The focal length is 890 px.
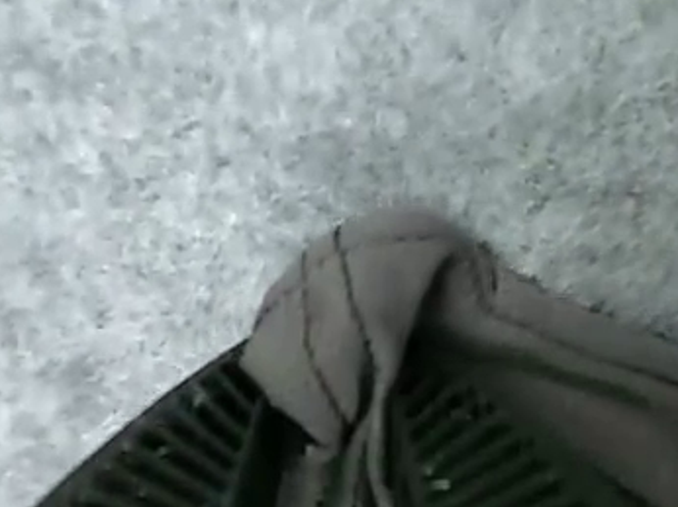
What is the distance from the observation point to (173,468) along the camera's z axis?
0.327 ft

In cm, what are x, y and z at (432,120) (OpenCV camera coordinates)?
(1.3, -1.9, 12.8)

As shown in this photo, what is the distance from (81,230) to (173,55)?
31 millimetres

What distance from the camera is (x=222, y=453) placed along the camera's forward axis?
0.102 meters

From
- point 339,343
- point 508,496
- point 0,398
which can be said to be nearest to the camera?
point 508,496

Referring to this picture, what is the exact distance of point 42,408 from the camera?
14.8 centimetres

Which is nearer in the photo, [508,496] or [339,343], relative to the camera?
[508,496]

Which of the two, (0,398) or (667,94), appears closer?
(667,94)

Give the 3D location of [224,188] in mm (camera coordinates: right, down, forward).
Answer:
(-17, -10, 135)

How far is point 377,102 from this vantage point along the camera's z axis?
5.02 inches

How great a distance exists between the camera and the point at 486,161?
5.11 inches

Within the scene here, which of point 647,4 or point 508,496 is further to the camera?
point 647,4

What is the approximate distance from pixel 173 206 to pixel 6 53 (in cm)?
3.2

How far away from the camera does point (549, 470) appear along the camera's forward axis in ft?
0.316

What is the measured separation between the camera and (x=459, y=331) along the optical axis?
0.419 ft

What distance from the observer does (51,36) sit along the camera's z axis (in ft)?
0.403

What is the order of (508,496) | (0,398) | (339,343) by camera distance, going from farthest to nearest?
(0,398), (339,343), (508,496)

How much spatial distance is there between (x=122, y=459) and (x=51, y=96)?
5.5 centimetres

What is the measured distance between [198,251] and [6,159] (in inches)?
1.21

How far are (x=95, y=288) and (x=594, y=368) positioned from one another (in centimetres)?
7.7

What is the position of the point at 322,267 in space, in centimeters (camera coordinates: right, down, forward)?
(-0.2, 0.2, 12.2)

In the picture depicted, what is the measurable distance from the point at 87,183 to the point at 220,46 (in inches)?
1.16

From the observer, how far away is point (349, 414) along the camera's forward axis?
0.116 metres
